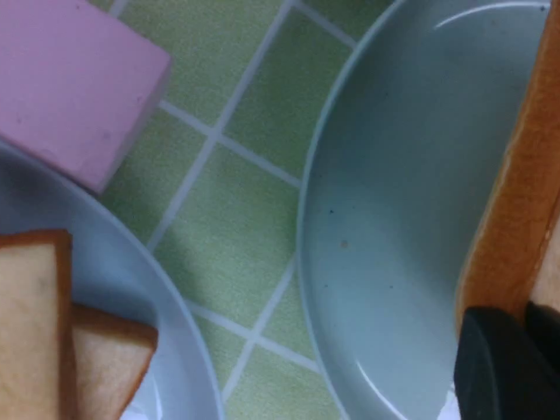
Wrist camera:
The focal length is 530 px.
What is the Euclidean distance between pixel [280, 85] and pixel [100, 73]? Measure in m. Estimated: 0.06 m.
If I'm looking through this camera, how far away is pixel [534, 243]? Measure in m. Approximately 0.11 m.
For pixel [361, 119] and pixel [55, 121], whose distance to the camera is larger? It's pixel [361, 119].
